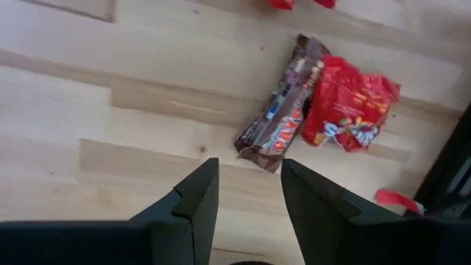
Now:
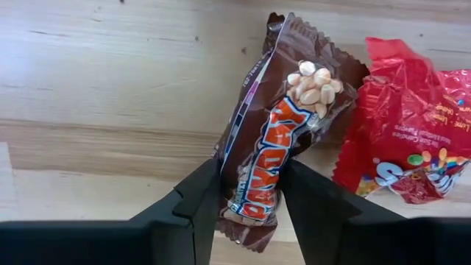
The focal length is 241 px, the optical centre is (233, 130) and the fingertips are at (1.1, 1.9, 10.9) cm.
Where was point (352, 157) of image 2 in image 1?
[313, 119]
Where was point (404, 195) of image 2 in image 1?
[344, 146]
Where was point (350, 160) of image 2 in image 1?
[312, 121]
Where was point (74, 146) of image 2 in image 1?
[149, 95]
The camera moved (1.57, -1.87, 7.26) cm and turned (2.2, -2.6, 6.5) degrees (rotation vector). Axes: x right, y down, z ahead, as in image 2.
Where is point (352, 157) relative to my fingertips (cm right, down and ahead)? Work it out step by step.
Same point in image 1: (313, 119)
Lens distortion: small
Without the rotation = (313, 119) rotated by (-2.2, 2.6, -6.5) degrees = (324, 118)
Shift in y = 118 - 157 = -39 px
Pixels from centre = 118 - 130 = -12 px
Depth = (focal length × move down - pixels from centre × move ahead) / shift = (241 × (-1.87) - (-12) × 7.26) / (-39) = (-450.67 - (-87.12)) / (-39) = -363.55 / (-39) = 9.3 cm
Right of the camera = (x - centre x) × depth / focal length = (352 - 233) × 9.3 / 241 = 4.6 cm
Down from the camera = (y - centre y) × depth / focal length = (157 - 130) × 9.3 / 241 = 1.0 cm
Offset = (right, down, depth) - fingertips = (4.6, 1.0, 9.3) - (1.1, 1.9, 10.9) = (3.5, -0.9, -1.6) cm
Between the fingers? maybe
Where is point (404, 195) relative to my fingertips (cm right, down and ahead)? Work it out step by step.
Same point in image 1: (344, 146)
Lens distortion: small
Without the rotation = (344, 146) rotated by (-2.2, 2.6, -6.5) degrees = (359, 142)
Shift in y = 142 - 195 = -53 px
Pixels from centre = 142 - 130 = 12 px
Depth = (focal length × move down - pixels from centre × move ahead) / shift = (241 × (-1.87) - 12 × 7.26) / (-53) = (-450.67 - 87.12) / (-53) = -537.79 / (-53) = 10.1 cm
Right of the camera = (x - centre x) × depth / focal length = (404 - 233) × 10.1 / 241 = 7.2 cm
Down from the camera = (y - centre y) × depth / focal length = (195 - 130) × 10.1 / 241 = 2.7 cm
Offset = (right, down, depth) - fingertips = (7.2, 2.7, 10.1) - (1.1, 1.9, 10.9) = (6.1, 0.8, -0.8) cm
Between the fingers? no
